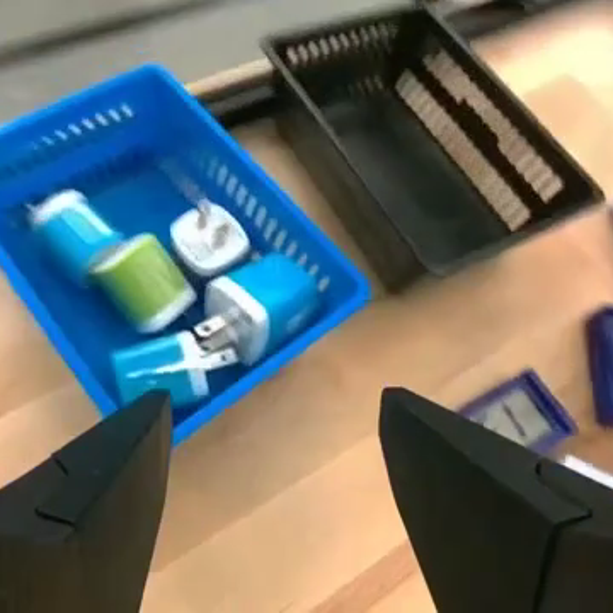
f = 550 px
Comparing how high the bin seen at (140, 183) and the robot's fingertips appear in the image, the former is higher.
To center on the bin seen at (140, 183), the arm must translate left.
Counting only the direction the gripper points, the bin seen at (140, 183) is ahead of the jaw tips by 198 millimetres.
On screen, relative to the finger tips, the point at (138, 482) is lower.
